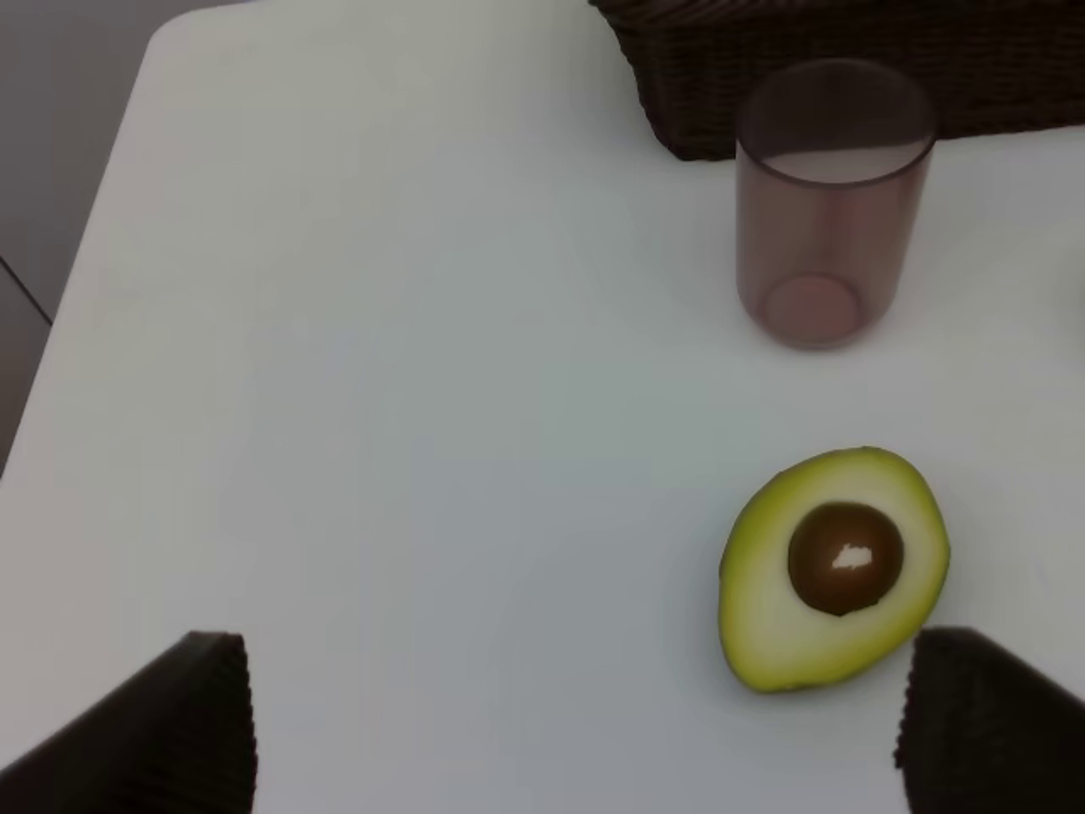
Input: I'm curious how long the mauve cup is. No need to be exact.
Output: 10 cm.
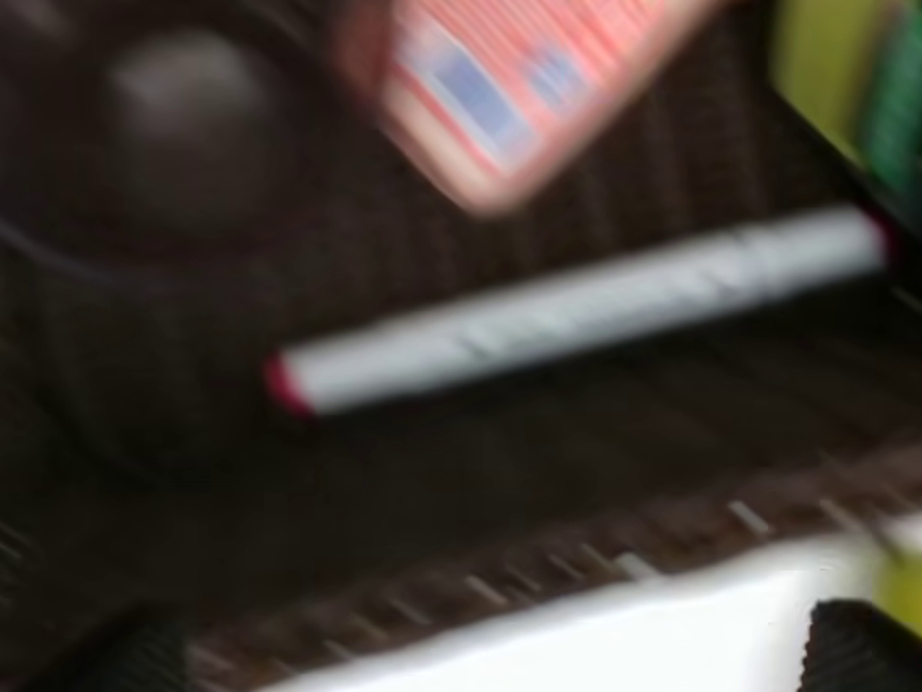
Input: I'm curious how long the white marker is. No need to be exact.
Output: 16 cm.
